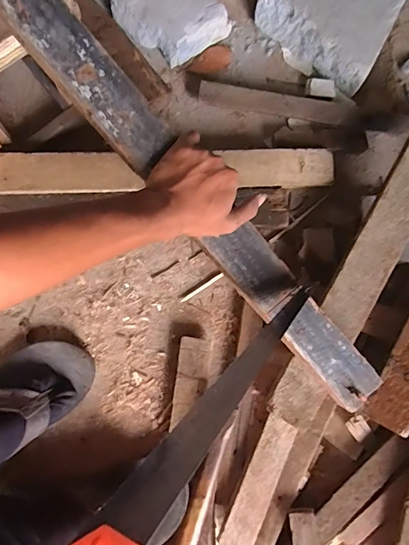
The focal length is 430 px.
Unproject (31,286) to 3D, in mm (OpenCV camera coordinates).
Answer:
(-124, 10, 300)

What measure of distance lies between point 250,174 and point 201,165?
0.195 metres

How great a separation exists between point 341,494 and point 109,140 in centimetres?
53.4

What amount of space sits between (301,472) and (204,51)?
644 mm

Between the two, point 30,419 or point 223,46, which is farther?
point 223,46

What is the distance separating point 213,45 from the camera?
68.4 centimetres

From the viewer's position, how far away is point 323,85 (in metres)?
0.673

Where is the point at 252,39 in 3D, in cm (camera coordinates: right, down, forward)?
(7.8, -38.8, 69.5)

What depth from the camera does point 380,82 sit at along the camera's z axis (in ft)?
2.256

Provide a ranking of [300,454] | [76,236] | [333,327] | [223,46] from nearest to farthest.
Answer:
[76,236]
[333,327]
[300,454]
[223,46]

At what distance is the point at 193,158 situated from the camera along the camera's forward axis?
0.443m

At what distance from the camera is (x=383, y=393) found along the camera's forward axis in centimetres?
57.8

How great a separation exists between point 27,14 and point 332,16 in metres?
0.448

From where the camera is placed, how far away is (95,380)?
0.626 meters

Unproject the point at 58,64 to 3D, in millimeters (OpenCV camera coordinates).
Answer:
(-153, -218, 428)

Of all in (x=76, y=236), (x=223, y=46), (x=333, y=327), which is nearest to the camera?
(x=76, y=236)

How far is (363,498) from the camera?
589 millimetres

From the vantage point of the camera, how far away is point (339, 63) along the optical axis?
0.645 m

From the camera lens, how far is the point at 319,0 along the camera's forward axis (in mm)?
632

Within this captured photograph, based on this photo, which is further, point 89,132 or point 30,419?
point 89,132

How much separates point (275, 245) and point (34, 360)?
38.7cm

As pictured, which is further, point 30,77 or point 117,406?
point 30,77

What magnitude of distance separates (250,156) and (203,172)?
0.657ft
